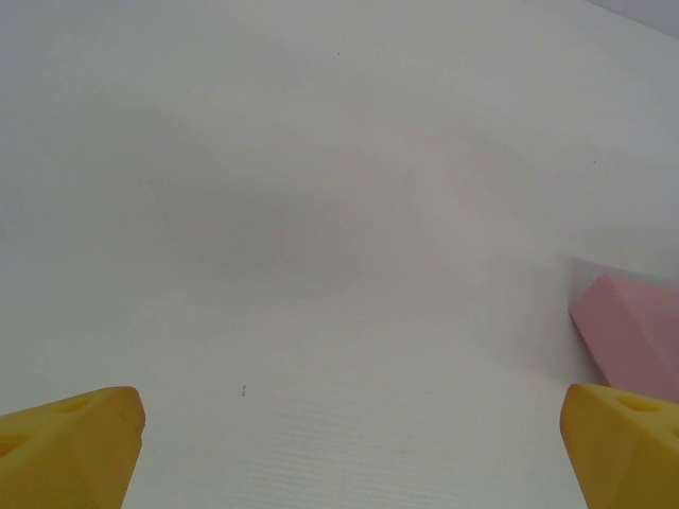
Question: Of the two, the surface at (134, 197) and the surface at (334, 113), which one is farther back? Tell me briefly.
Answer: It would be the surface at (334, 113).

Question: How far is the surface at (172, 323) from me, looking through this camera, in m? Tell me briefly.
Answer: 0.236 meters.

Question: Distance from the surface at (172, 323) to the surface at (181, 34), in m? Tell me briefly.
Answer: The distance is about 0.211 meters.

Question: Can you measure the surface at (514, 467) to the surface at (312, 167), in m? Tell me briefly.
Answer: It comes to 0.237 meters.

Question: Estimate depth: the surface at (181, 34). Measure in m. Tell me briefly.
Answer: Roughly 0.300 meters from the viewpoint.

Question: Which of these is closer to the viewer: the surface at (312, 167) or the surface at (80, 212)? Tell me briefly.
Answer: The surface at (80, 212) is closer.

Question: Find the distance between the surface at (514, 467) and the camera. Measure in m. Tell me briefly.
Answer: The camera is 0.262 meters from the surface at (514, 467).

